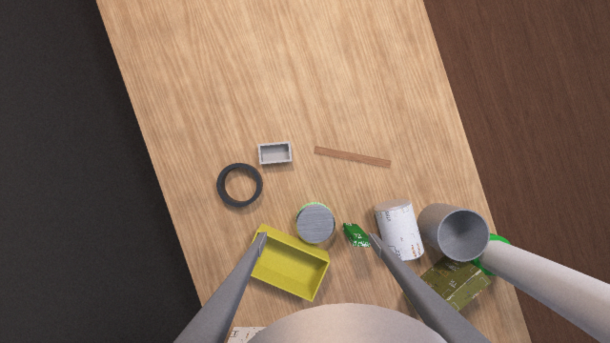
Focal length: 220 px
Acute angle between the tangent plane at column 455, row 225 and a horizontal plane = 0°
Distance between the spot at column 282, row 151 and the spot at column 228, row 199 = 156 millimetres
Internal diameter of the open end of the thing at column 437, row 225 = 95 millimetres
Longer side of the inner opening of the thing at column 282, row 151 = 60 millimetres
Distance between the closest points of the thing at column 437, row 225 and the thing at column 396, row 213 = 15 millimetres
